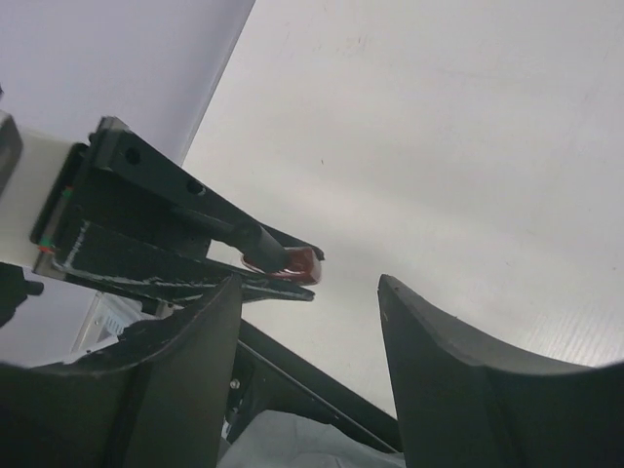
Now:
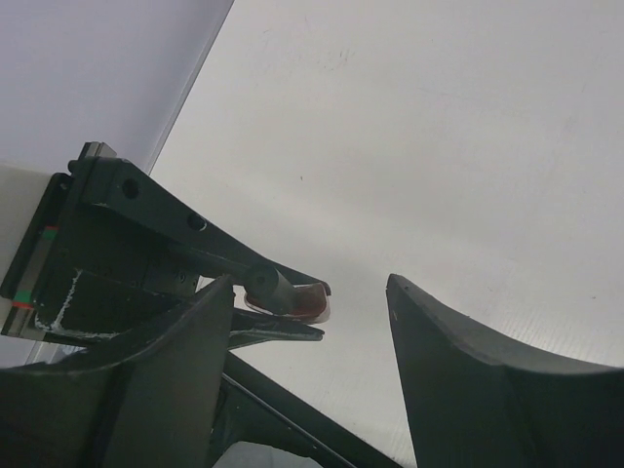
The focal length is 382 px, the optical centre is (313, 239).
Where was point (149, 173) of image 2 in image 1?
[182, 161]
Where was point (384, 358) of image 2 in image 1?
hidden
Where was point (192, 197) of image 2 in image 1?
[221, 182]
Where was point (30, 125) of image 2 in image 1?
[75, 118]
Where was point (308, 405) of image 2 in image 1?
[330, 377]
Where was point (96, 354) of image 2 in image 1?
on the gripper
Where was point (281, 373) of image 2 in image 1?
[304, 347]
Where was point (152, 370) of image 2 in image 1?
on the gripper
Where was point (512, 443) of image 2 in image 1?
on the gripper
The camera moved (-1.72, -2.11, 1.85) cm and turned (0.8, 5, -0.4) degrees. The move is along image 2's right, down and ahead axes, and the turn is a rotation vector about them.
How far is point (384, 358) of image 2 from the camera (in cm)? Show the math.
Same point in image 1: hidden, so can't triangulate
Estimated depth ≈ 46.1 cm
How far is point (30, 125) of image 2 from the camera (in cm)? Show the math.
Same point in image 1: (75, 118)
Lens distortion: small
Corrected for the turn = (75, 118) rotated by (-0.8, -5, 0.4) degrees = (28, 115)
Disparity in y = 115 − 125 = -10 px
Pixels from centre = 115 − 239 = -124 px
Depth = (focal length × move down − pixels from centre × move ahead) / disparity = (382 × (-2.11) − (-124) × 1.85) / (-10) = (-806.02 − (-229.4)) / (-10) = -576.62 / (-10) = 57.7 cm
